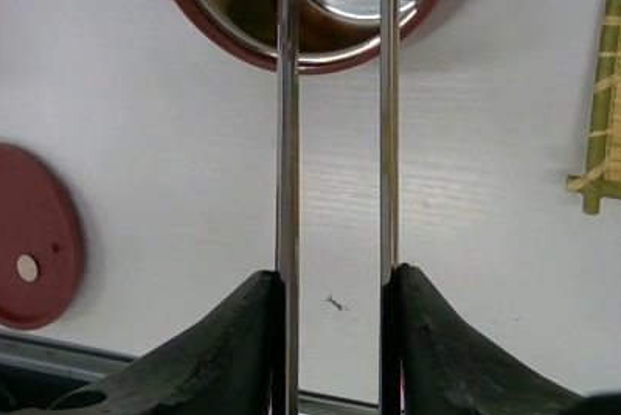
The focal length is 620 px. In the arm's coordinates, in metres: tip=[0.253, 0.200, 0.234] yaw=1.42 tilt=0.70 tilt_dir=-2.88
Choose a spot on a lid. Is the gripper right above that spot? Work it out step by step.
Lid: at (6, 221)
Spot straight below the gripper: (474, 151)
Error right in the image ≈ -0.352 m
Error up in the image ≈ -0.066 m
Image right, in the arm's axes = (cos(yaw), sin(yaw)) = (cos(1.42), sin(1.42)) = (0.150, 0.989)
Image up, in the arm's axes = (-sin(yaw), cos(yaw)) = (-0.989, 0.150)
Move = error right × image right + error up × image up = -0.352 × (0.150, 0.989) + (-0.066) × (-0.989, 0.150) = (0.012, -0.358) m
New position = tip + move = (0.253, 0.200) + (0.012, -0.358) = (0.265, -0.158) m
Length of the move = √(0.012² + (-0.358)²) = 0.358 m
Lined up (within 0.02 m)? 0.358 ≥ 0.02, so no
